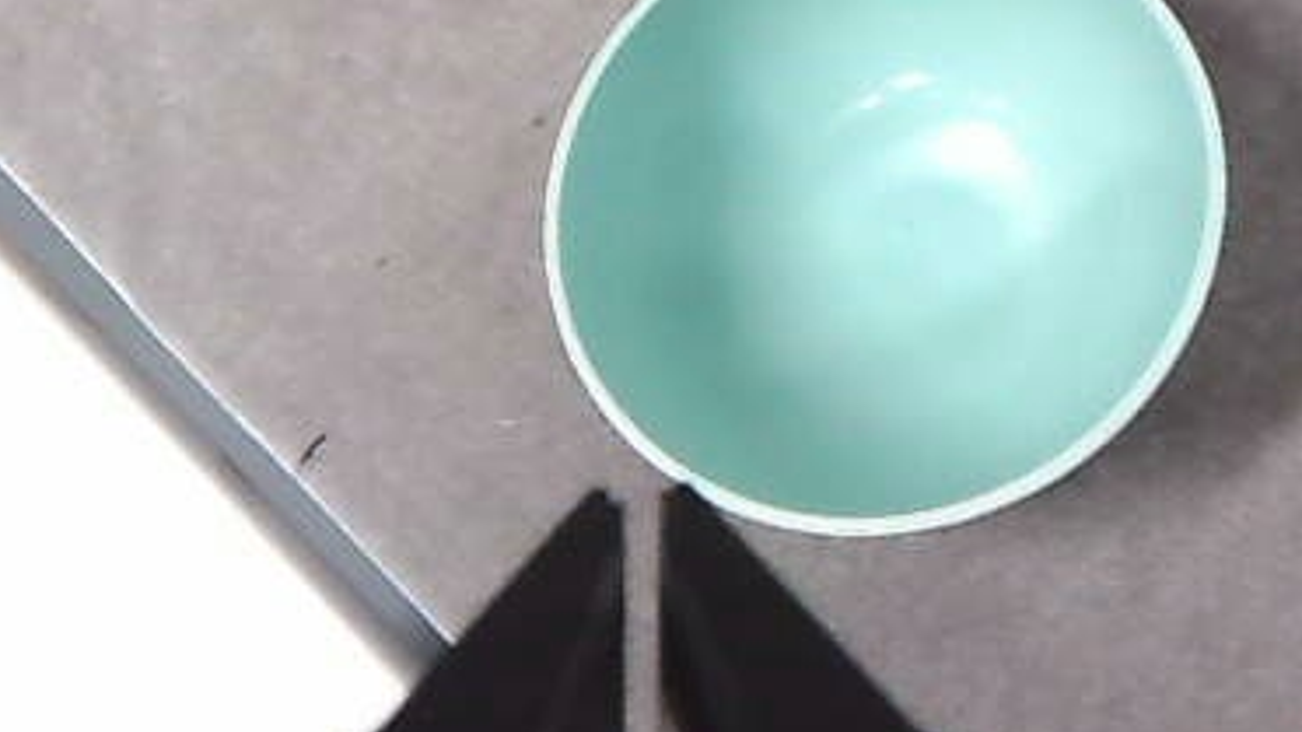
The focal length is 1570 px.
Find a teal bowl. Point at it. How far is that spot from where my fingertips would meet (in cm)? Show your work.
Where the fingertips would meet: at (645, 539), depth: about 12.3 cm
Teal bowl: at (890, 190), depth: about 33.1 cm
Forward = object depth - fingertip depth = 33.1 - 12.3 = 20.8 cm
Right of the fingertips: about 5.3 cm
Down from the fingertips: about -2.3 cm
Straight-line distance = sqrt(forward^2 + right^2 + down^2) = sqrt(20.8^2 + 5.3^2 + (-2.3)^2) = 21.6 cm
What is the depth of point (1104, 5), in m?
0.279
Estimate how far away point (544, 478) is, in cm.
33.8
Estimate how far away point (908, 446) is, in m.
0.296
